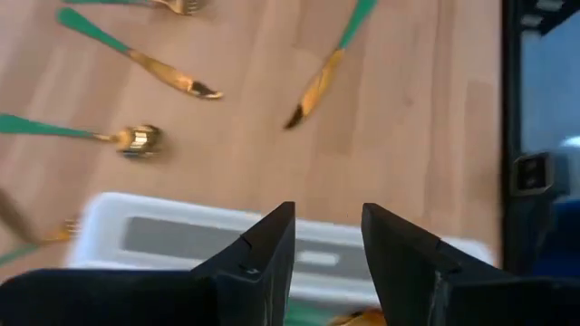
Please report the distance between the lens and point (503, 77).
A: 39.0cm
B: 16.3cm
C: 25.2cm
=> A
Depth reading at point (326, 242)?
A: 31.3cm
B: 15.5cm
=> A
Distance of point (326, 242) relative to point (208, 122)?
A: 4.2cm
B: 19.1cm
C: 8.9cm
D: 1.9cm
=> B
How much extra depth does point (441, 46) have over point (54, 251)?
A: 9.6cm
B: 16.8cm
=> A
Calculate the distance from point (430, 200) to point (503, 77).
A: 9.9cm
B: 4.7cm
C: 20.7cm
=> C
